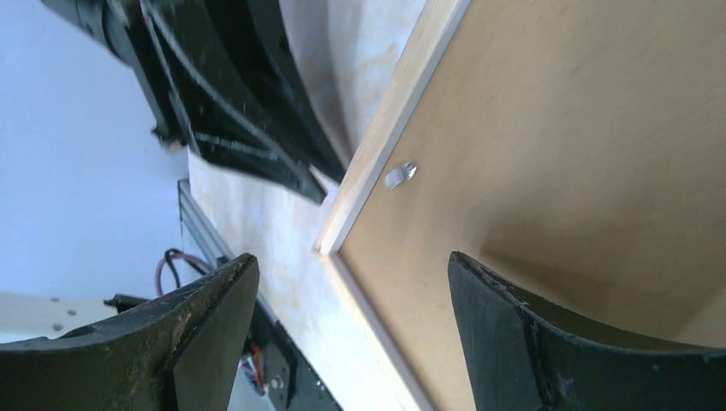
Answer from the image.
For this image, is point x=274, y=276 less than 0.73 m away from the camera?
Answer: yes
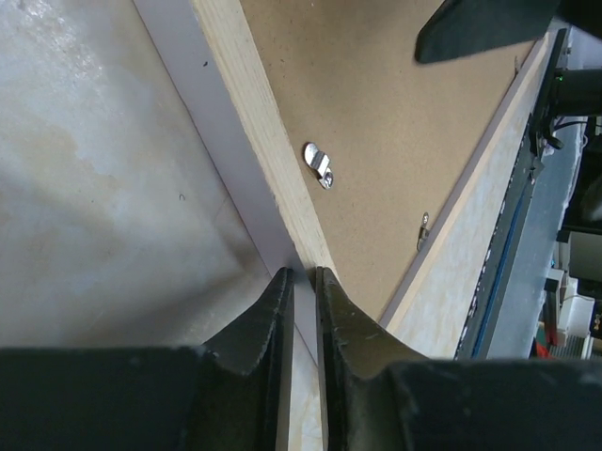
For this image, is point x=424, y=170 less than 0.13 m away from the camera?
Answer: no
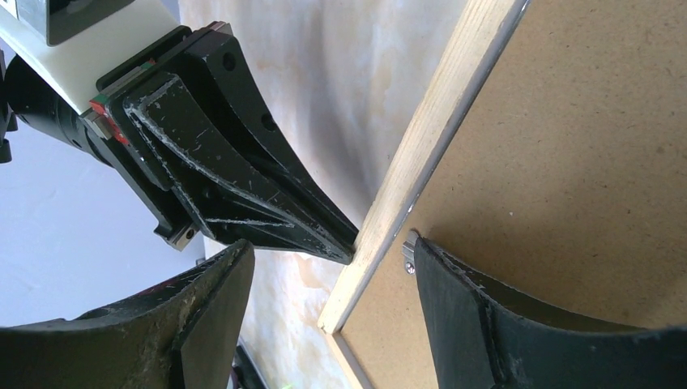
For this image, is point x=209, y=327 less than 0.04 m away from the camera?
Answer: no
